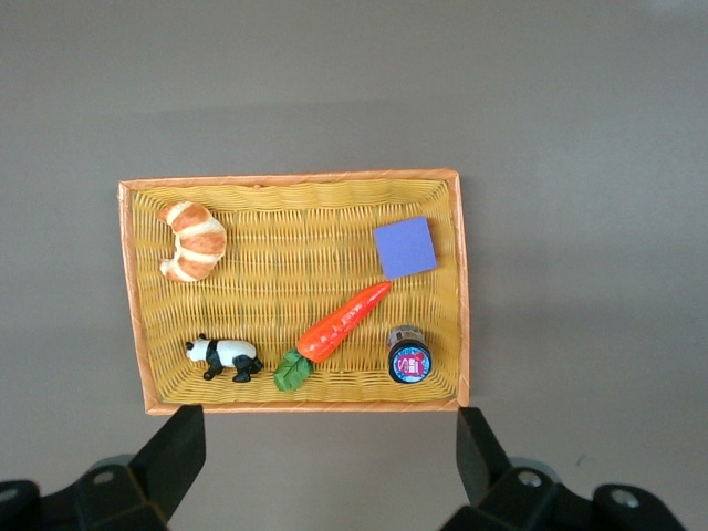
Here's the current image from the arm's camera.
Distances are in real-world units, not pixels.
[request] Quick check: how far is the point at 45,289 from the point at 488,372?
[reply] Around 23.8 inches.
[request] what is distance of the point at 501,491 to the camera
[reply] Around 4.0 inches.
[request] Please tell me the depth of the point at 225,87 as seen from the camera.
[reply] Around 21.3 inches.
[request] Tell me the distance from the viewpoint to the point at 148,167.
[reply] Around 21.8 inches.
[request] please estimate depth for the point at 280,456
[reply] Around 23.3 inches.
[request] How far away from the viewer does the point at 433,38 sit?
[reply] Around 20.8 inches.
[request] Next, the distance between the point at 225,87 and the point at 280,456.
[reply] Around 19.5 inches.
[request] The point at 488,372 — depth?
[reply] Around 22.4 inches.
